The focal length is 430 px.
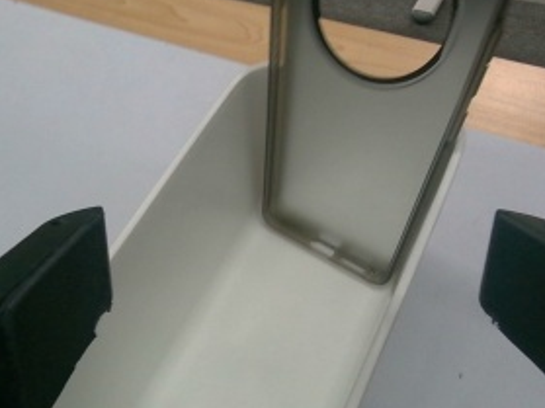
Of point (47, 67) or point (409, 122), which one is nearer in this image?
point (409, 122)

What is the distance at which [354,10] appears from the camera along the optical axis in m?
1.398

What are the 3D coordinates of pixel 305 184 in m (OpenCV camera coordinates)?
(0.017, -0.010, 0.220)

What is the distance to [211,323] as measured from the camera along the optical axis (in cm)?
22.3

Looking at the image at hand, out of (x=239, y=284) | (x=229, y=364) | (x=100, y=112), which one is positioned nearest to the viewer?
(x=229, y=364)

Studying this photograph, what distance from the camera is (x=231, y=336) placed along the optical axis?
219 mm

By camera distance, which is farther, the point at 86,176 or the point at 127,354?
the point at 86,176

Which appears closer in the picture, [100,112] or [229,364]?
[229,364]

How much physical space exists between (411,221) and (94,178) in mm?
211

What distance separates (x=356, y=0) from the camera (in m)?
1.421

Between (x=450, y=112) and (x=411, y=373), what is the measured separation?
0.126 m

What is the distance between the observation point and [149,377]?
20.5cm

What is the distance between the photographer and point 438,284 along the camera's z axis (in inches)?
8.95

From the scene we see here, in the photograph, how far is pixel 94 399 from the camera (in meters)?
0.174

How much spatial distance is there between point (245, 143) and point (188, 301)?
8.7 centimetres

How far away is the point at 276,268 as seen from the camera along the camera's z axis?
237 mm

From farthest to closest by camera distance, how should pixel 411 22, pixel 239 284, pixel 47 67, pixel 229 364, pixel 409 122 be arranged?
pixel 411 22, pixel 47 67, pixel 239 284, pixel 229 364, pixel 409 122

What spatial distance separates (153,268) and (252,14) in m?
0.312

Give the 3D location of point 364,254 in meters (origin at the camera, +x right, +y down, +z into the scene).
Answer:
(0.048, 0.027, 0.227)

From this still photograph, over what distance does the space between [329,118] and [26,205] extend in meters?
0.220

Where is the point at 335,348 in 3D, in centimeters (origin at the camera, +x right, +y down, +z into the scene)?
(3.1, 7.2, 21.2)

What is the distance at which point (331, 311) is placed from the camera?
8.74 inches

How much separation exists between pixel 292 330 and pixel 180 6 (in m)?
0.352
